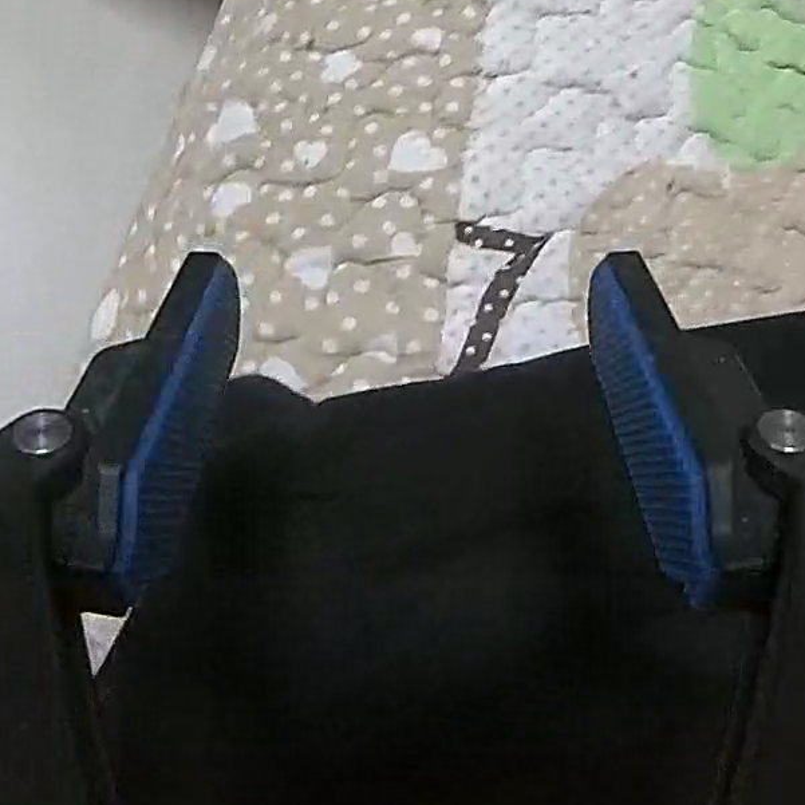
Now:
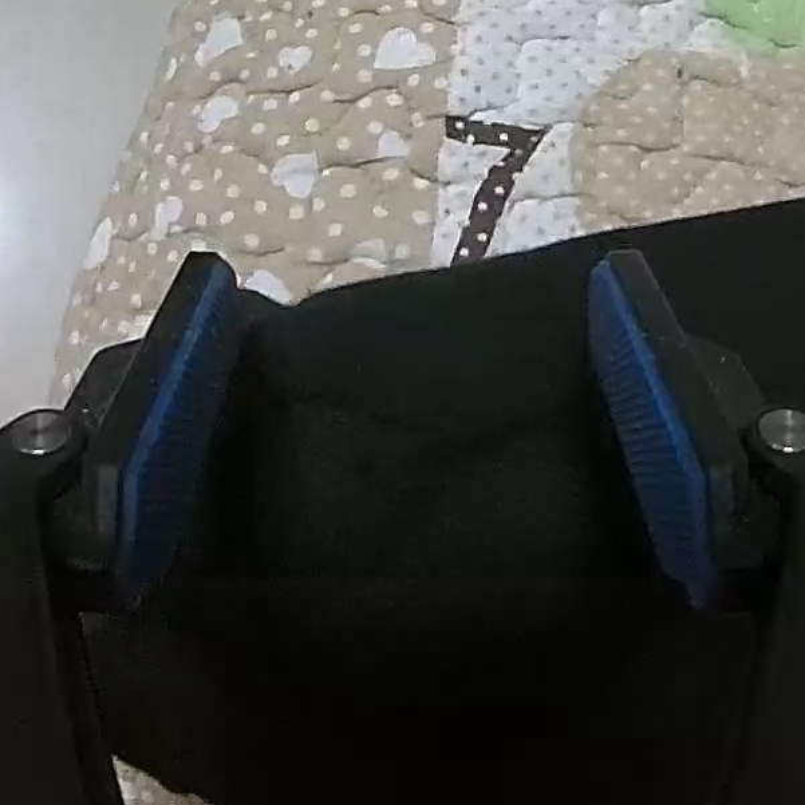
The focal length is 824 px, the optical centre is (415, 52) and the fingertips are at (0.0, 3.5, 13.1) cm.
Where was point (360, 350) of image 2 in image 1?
[369, 423]
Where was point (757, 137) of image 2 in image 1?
[736, 245]
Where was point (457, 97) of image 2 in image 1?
[467, 202]
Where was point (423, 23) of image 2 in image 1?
[436, 128]
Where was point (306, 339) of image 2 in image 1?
[316, 423]
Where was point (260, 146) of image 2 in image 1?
[274, 236]
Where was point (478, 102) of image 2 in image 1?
[487, 208]
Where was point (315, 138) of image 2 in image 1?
[330, 233]
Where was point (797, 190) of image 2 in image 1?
[768, 296]
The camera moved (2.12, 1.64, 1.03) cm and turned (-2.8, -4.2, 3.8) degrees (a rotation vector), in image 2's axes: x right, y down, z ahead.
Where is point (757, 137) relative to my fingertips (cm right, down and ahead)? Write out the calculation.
Same point in image 1: (736, 245)
Lens distortion: too large to triangulate
Depth by eye ≈ 21.5 cm
Right of the camera ≈ 9.5 cm
Down from the camera ≈ 2.4 cm
From the fingertips = (right, down, depth) - fingertips = (9.5, 2.4, 21.5) - (0.0, 3.5, 13.1) = (9.5, -1.1, 8.4) cm
Between the fingers? no
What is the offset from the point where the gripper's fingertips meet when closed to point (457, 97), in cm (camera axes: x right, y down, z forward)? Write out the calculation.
Same point in image 1: (467, 202)
Lens distortion: small
Corrected for the turn = (467, 202) rotated by (2.8, 4.2, -3.8) degrees = (536, 156)
Disparity in x = 536 - 457 = 79 px
Pixels from centre = 536 - 415 = 121 px
Depth = (focal length * move right - pixels from centre * move ahead) / disparity = (824 * 2.12 - 121 * 1.03) / 79 = (1746.88 - 124.63) / 79 = 1622.25 / 79 = 20.5 cm
Right of the camera = (x - centre x) * depth / focal length = (457 - 415) * 20.5 / 824 = 1.0 cm
Down from the camera = (y - centre y) * depth / focal length = (97 - 52) * 20.5 / 824 = 1.1 cm
From the fingertips = (right, down, depth) - fingertips = (1.0, 1.1, 20.5) - (0.0, 3.5, 13.1) = (1.0, -2.4, 7.4) cm
Between the fingers? no
